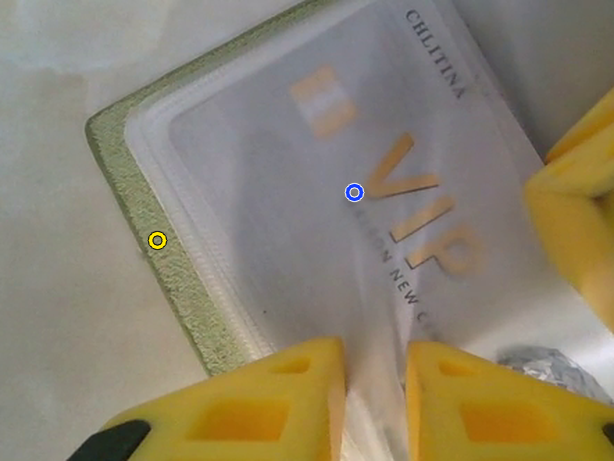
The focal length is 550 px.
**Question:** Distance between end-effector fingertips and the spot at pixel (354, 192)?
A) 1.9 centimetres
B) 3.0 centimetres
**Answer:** B) 3.0 centimetres

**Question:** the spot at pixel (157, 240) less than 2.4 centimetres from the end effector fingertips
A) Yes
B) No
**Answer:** B) No

